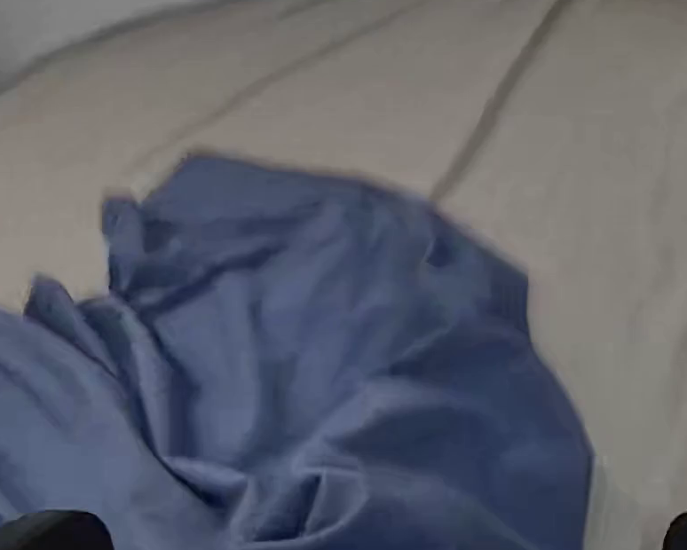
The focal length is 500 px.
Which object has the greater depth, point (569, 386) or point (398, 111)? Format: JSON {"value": "point (398, 111)"}
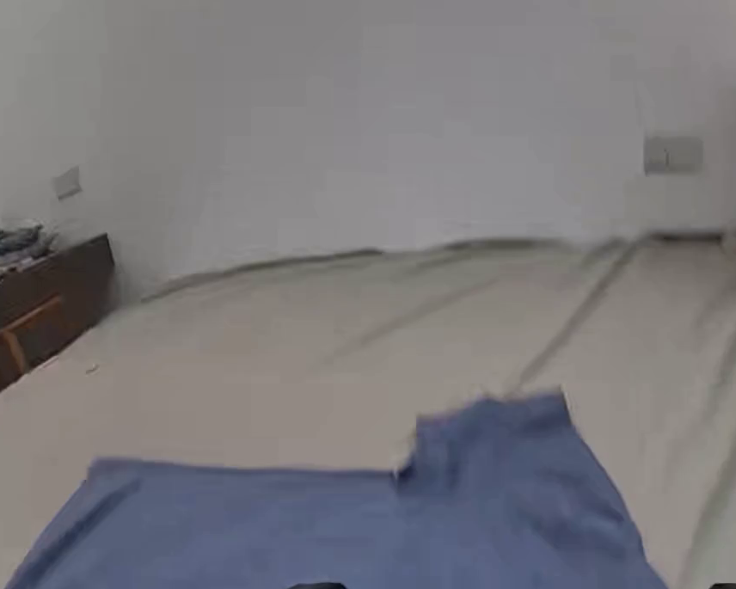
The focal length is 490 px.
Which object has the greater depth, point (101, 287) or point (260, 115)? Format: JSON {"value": "point (101, 287)"}
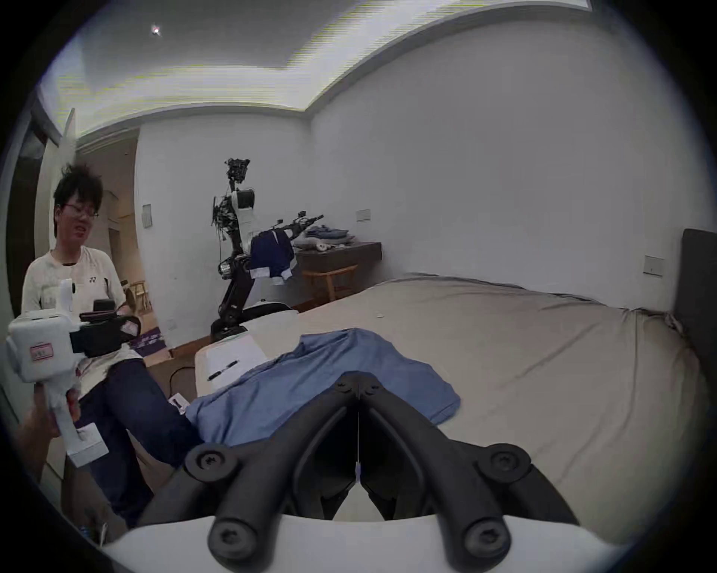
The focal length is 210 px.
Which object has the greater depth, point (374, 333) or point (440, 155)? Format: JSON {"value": "point (440, 155)"}
